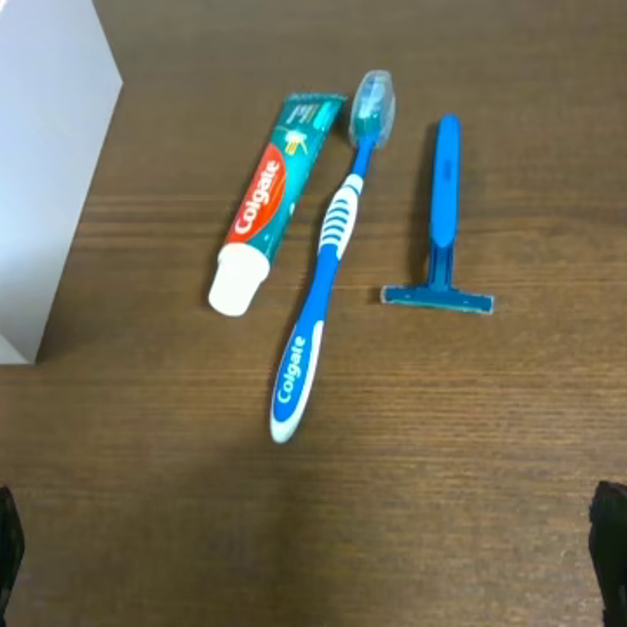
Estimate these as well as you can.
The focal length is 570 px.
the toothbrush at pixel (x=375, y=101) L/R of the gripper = right
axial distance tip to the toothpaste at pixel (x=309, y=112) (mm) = 231
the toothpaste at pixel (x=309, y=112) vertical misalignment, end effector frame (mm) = up by 44
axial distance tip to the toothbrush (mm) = 217
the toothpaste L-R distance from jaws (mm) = right by 8
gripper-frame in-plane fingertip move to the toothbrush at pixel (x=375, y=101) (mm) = right by 39 / up by 50
